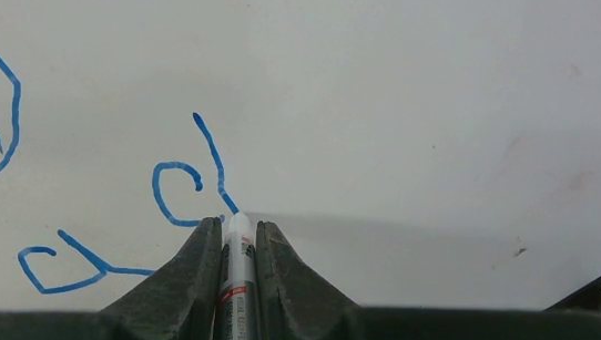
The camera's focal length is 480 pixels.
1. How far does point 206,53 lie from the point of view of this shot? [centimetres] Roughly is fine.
17
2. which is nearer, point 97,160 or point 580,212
point 97,160
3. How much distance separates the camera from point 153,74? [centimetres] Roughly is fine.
16
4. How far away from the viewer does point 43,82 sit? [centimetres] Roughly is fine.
16
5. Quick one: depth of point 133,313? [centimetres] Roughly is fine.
7
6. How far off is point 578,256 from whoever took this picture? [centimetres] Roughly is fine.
22
